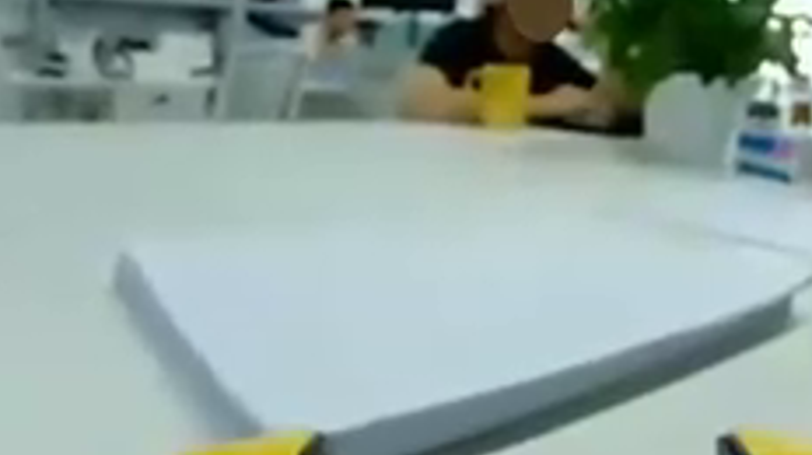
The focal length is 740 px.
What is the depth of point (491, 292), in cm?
33.9
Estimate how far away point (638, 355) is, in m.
0.28
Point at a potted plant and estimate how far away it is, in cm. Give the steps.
Pixel: (684, 26)
Endpoints: (627, 88), (773, 12)
Span in pixels = √((773 - 627)² + (88 - 12)²) = 165 px
Real span ≈ 22.4 cm
Distance from the camera = focal length × real span / span in pixels = 740 × 22.4 / 165 = 100.5 cm
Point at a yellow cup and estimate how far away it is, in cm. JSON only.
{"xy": [505, 82], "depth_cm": 140.8}
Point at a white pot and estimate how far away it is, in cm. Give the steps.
Pixel: (694, 117)
Endpoints: (644, 115), (741, 127)
Span in pixels = √((741 - 644)² + (127 - 115)²) = 98 px
Real span ≈ 13.9 cm
Distance from the camera = focal length × real span / span in pixels = 740 × 13.9 / 98 = 105.0 cm
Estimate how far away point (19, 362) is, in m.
0.23
